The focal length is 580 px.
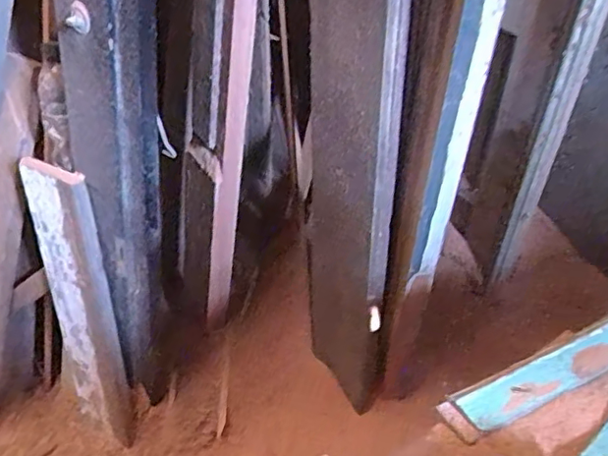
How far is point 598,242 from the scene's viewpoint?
3.603 ft

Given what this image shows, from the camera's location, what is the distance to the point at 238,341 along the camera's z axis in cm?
121.6

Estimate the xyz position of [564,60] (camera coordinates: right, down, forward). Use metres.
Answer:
(0.339, -0.218, 0.739)

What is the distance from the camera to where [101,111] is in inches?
30.72

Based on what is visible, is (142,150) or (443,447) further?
(142,150)

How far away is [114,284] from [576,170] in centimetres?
83.6

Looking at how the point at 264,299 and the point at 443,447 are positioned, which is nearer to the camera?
the point at 443,447

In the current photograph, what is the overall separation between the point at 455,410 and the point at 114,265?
0.63 meters

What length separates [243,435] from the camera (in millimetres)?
1191

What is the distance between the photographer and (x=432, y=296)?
48.87 inches

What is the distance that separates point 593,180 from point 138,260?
0.81m

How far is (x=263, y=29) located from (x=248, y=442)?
2.900 ft

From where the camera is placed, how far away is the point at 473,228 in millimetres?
1115

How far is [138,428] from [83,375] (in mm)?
160

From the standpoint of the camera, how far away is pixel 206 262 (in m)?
1.14

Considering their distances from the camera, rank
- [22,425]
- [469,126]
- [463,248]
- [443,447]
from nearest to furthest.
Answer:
[443,447], [469,126], [463,248], [22,425]

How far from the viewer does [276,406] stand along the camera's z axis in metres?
1.20

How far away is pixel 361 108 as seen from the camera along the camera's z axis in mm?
694

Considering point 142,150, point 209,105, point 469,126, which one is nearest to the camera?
point 469,126

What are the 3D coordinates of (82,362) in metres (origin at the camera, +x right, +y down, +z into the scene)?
(-0.417, 0.252, 1.105)

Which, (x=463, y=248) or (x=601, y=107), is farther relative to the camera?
(x=463, y=248)

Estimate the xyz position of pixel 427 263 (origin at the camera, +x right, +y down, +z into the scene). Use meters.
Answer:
(0.173, 0.050, 0.802)

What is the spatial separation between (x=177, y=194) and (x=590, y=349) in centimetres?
77.0
